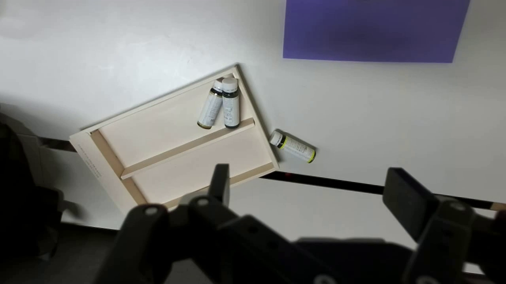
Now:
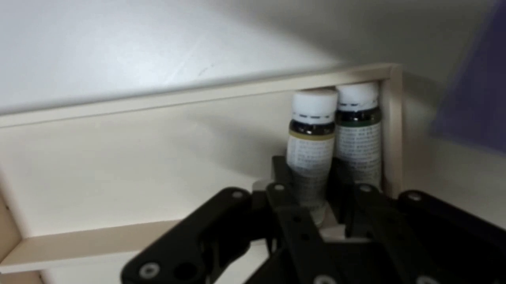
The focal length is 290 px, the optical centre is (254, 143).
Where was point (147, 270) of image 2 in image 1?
on the gripper
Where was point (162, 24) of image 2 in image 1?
[168, 48]
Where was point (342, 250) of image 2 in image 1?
on the gripper
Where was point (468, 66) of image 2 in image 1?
[285, 30]
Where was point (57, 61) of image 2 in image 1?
[134, 72]
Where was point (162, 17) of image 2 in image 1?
[168, 45]
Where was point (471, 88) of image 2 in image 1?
[291, 38]
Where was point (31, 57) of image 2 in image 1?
[125, 74]
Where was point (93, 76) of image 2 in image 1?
[149, 74]
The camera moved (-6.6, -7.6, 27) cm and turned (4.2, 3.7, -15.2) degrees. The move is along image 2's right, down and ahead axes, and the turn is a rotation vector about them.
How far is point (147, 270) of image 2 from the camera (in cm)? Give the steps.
Same point in image 1: it moves with the camera, so can't triangulate
Depth by eye ≈ 8.0 cm
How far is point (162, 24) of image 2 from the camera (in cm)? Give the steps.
Same point in image 1: (168, 48)
Lens distortion: small
Without the rotation = (168, 48) rotated by (-4.2, -3.7, 15.2) degrees = (175, 48)
Shift in y = 48 - 24 = 24 px
Pixels from centre = 48 - 143 = -95 px
Depth = (focal length · move down - pixels from centre · move ahead) / shift = (290 · (-7.6) - (-95) · 27) / 24 = (-2204 - (-2565)) / 24 = 361 / 24 = 15.0 cm
